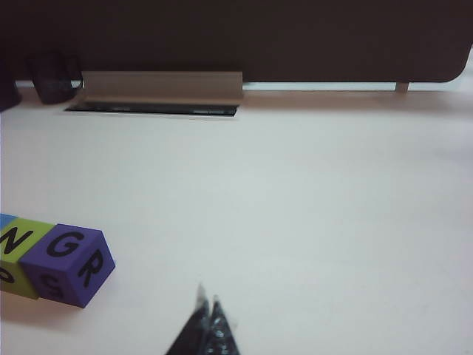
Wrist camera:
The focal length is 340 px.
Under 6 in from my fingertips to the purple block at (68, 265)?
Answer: No
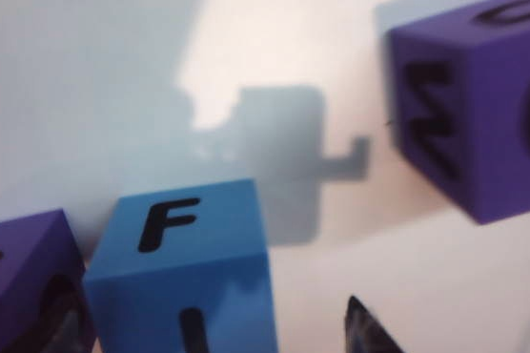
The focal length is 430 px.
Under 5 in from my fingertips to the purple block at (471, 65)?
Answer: Yes
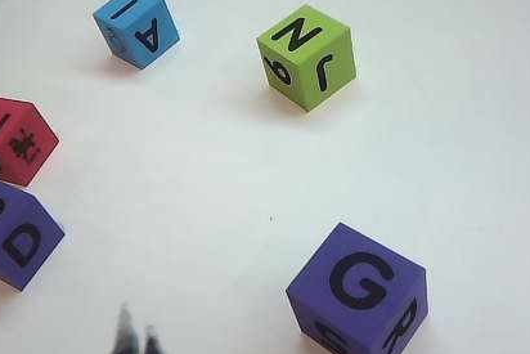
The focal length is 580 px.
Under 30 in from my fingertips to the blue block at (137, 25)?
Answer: Yes
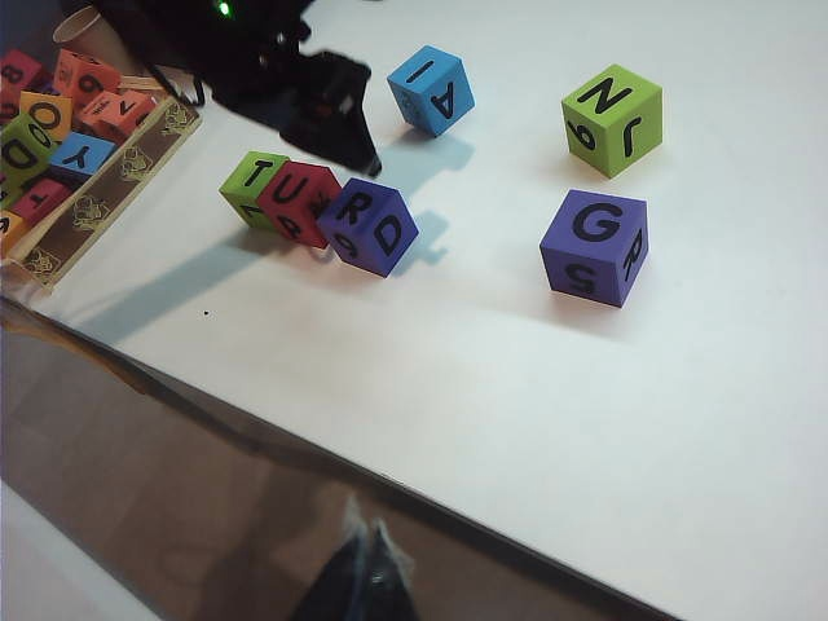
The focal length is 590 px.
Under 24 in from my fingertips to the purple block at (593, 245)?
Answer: Yes
